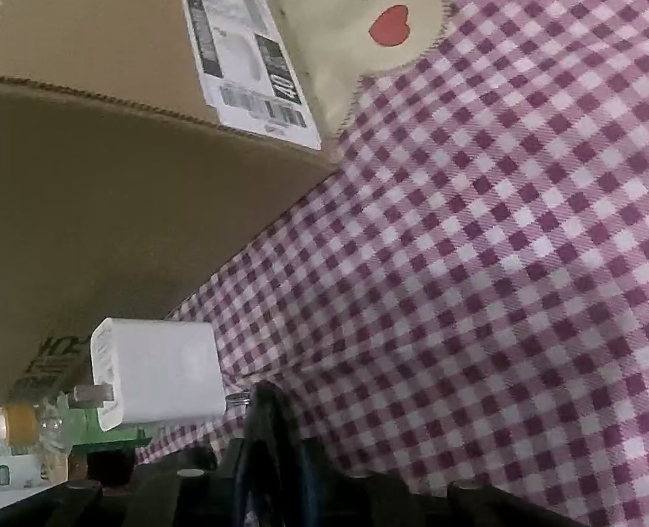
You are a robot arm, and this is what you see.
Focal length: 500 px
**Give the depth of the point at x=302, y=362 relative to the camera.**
0.167 meters

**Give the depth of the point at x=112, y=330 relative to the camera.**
0.174 meters

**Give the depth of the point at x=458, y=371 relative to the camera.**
0.127 meters

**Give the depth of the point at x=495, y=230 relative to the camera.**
0.125 meters

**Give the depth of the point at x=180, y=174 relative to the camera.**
0.140 meters

